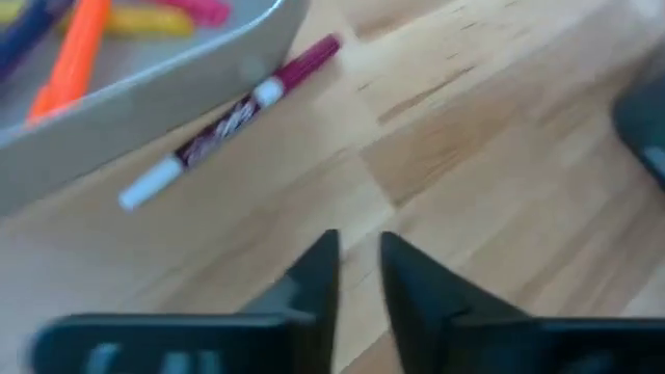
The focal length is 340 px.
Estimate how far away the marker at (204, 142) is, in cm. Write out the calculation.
Real span ≈ 13.8 cm
Edges: (121, 207), (337, 39)
Apparent span = √((337 - 121)² + (207 - 39)²) = 274 px
Depth = focal length · real span / apparent span = 340 · 13.8 / 274 = 17.1 cm
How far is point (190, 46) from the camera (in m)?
0.166
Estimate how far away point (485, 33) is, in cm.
22.5
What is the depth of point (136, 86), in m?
0.111
